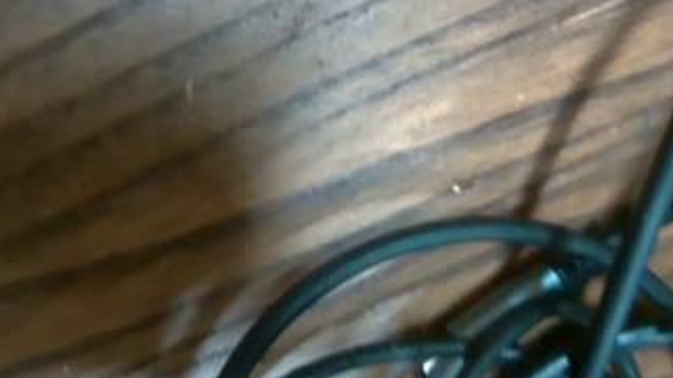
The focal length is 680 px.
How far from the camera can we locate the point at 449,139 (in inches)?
4.48

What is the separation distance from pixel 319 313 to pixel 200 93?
41 mm

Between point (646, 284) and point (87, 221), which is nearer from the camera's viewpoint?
point (87, 221)

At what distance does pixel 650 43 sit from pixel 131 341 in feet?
0.33

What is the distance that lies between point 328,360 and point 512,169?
45mm

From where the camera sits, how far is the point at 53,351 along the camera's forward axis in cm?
10.3

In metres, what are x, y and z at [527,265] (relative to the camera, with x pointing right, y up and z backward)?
(0.034, -0.014, -0.122)

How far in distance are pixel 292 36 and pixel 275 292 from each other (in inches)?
1.59

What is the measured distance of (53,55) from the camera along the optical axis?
3.78 inches

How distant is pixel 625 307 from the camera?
0.391ft

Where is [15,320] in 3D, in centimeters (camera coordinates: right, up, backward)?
(-4.9, -2.0, -10.1)

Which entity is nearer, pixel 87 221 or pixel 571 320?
pixel 87 221

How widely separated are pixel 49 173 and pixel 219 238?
0.03m

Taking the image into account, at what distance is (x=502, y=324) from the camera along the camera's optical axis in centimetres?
12.1

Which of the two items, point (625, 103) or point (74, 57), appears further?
point (625, 103)

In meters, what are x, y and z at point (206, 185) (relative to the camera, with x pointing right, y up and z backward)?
(-0.020, 0.000, -0.105)

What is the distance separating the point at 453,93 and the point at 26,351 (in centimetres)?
7.9

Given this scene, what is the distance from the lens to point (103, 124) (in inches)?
3.92

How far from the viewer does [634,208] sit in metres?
0.12

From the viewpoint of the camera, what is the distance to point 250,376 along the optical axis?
112 millimetres

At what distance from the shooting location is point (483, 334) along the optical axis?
4.78 inches
